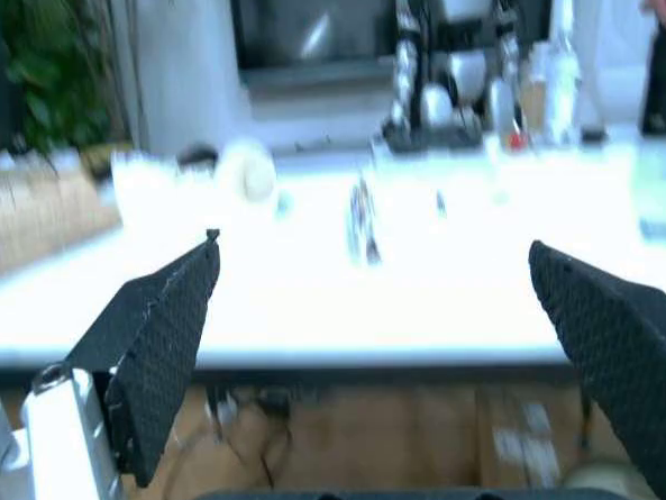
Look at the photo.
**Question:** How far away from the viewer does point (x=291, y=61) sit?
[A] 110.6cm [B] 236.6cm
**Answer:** B

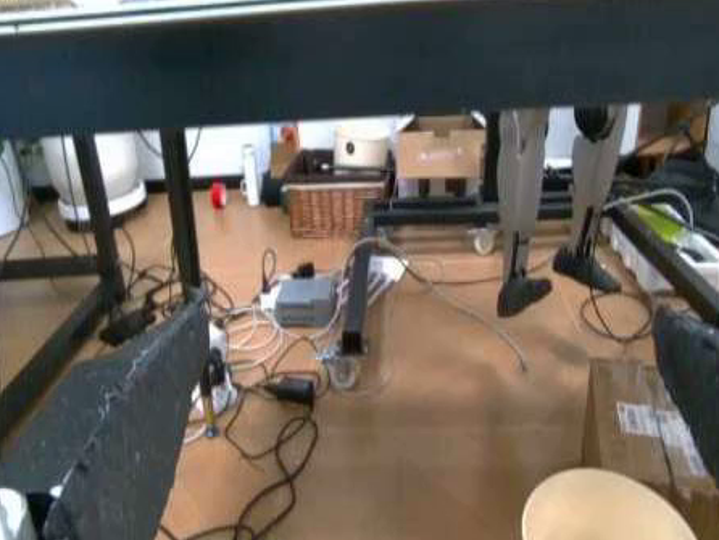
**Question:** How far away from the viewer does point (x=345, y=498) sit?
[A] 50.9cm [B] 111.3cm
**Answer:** B

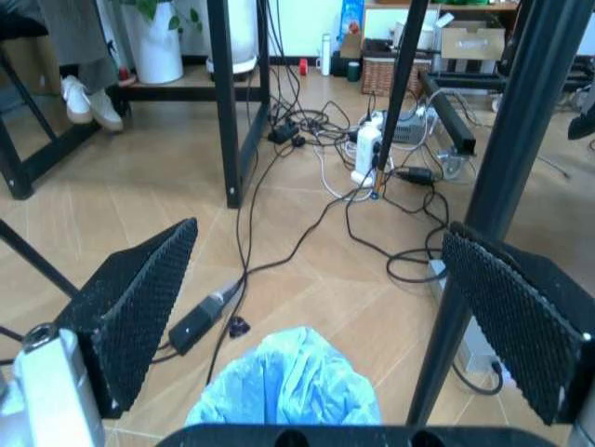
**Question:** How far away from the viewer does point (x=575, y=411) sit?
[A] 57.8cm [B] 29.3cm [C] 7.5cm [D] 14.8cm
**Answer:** C

